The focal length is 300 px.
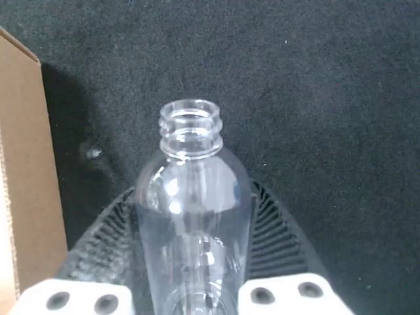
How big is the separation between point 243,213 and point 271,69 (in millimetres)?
108

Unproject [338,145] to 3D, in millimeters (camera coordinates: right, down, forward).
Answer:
(78, -6, 177)

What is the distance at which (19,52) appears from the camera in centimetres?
16.9

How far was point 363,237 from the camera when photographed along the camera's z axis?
16.9cm

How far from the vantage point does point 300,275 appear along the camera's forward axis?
0.082m

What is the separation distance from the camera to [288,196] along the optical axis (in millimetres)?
175

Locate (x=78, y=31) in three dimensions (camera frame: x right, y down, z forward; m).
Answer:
(-0.084, -0.081, 0.196)

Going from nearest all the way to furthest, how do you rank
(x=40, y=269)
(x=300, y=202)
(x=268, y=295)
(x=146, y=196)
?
(x=268, y=295), (x=146, y=196), (x=40, y=269), (x=300, y=202)

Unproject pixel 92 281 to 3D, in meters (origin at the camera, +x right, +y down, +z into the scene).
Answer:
(-0.032, 0.035, 0.084)

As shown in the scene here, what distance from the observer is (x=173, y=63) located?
0.621ft

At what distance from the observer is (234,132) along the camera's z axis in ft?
0.594

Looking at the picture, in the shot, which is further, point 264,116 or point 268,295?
point 264,116

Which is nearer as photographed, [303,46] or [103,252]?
[103,252]

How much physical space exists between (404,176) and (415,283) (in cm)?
6.0

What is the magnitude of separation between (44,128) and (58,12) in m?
0.081

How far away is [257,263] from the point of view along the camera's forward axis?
0.295ft

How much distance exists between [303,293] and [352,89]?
14.2 centimetres

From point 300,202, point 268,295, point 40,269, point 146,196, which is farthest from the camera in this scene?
point 300,202

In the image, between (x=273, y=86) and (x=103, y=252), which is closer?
(x=103, y=252)

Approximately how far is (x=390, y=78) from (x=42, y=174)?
210mm

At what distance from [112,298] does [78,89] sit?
0.492ft

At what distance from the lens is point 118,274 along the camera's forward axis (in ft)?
0.290

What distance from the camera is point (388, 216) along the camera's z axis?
0.557 feet
